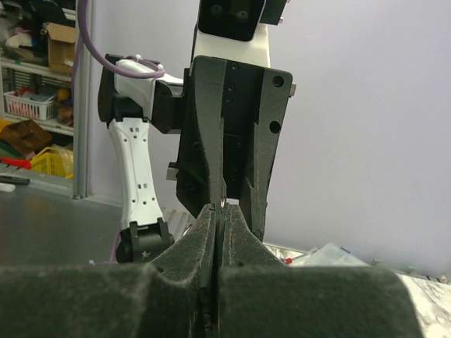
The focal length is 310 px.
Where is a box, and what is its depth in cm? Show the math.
Pixel: (60, 36)
Opposite edges: (61, 25), (61, 72)
Span in pixels = 72 − 25 = 47 px
Actual span ≈ 29.5 cm
Depth = focal length × actual span ÷ span in pixels = 310 × 29.5 ÷ 47 = 194.6 cm
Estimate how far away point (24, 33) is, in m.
2.002
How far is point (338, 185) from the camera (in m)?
0.792
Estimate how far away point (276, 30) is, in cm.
66.1
